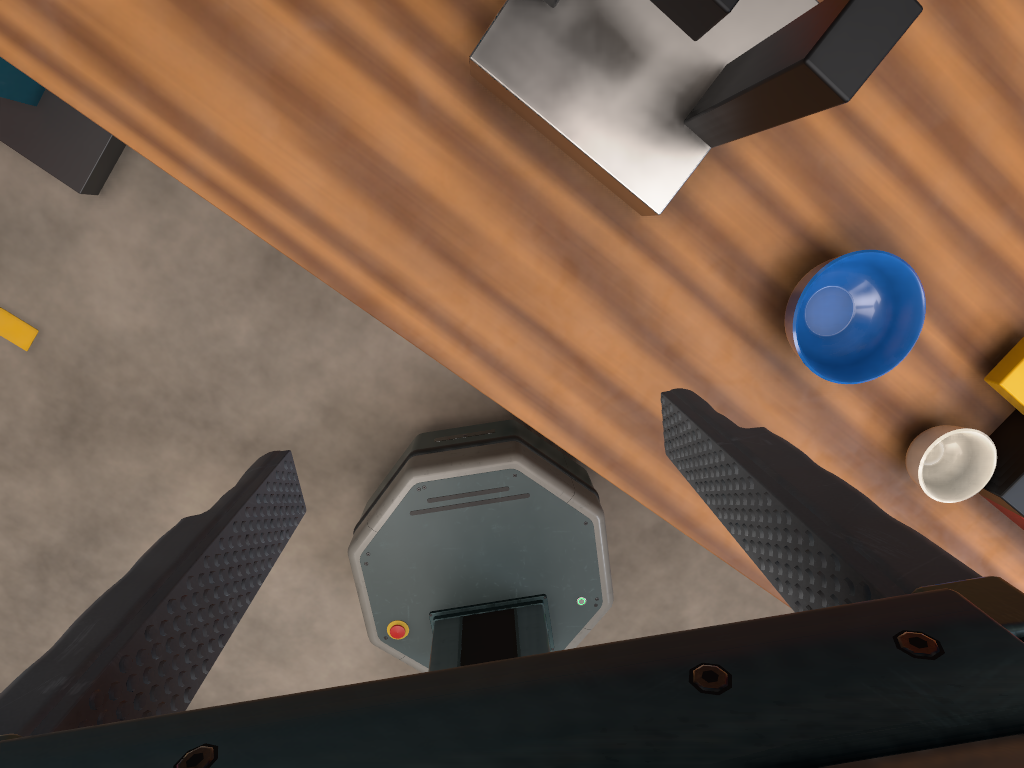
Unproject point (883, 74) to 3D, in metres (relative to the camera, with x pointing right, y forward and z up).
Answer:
(0.301, 0.475, 0.251)

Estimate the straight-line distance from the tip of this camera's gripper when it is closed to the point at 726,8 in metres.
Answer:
0.260

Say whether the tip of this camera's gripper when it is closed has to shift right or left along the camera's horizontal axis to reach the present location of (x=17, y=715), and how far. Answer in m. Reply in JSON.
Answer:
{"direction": "left", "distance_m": 0.067}

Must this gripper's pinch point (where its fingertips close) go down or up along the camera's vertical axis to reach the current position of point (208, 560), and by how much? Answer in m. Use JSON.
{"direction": "down", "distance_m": 0.018}

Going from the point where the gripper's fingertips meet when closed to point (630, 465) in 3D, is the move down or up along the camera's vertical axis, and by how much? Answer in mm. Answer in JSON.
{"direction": "down", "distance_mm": 53}

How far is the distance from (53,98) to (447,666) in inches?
52.95

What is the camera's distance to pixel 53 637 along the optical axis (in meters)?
1.531

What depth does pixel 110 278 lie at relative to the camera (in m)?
1.303

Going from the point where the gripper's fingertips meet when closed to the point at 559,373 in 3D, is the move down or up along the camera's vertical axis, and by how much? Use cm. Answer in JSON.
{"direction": "up", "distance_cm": 3.3}

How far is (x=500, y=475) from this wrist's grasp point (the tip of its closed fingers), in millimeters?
997

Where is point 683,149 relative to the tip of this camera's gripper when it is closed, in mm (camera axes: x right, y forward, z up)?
(138, 229, 198)

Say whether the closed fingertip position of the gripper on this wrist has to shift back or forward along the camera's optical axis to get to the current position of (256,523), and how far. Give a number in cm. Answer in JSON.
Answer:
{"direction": "back", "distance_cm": 3.9}

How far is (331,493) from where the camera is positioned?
1.462 metres

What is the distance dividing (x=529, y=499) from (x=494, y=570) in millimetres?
179

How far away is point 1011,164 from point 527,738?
648mm

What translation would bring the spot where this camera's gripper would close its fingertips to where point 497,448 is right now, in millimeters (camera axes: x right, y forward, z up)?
(-20, 1022, -111)

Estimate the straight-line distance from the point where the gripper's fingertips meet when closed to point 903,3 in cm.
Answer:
27.5

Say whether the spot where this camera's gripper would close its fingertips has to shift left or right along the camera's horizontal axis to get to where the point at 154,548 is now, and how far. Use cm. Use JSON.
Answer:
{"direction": "left", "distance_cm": 7.6}

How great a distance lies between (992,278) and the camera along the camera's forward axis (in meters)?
0.524

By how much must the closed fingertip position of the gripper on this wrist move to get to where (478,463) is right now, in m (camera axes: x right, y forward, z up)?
(-0.057, 0.981, -0.137)
